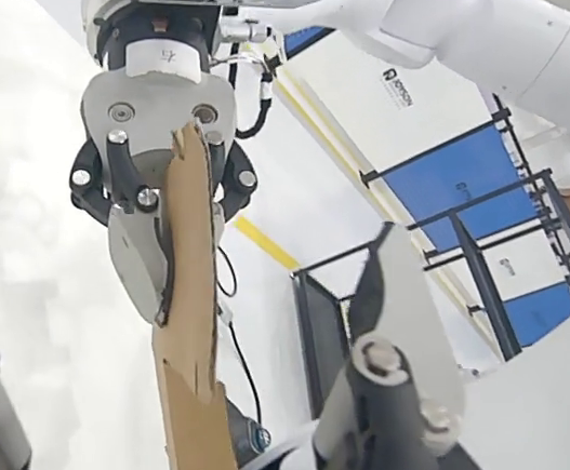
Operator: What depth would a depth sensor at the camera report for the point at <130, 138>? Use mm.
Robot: Maybe 220 millimeters.
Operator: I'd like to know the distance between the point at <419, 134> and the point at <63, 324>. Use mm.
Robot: My estimate is 3805 millimeters.
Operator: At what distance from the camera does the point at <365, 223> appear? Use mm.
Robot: Maybe 3866 millimeters.
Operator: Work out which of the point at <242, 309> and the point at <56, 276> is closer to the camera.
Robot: the point at <56, 276>
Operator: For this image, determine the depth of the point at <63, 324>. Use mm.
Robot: 423 millimeters, roughly.
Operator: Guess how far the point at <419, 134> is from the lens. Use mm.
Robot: 3964 millimeters or so.
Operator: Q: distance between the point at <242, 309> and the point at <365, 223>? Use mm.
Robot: ~2071 millimeters
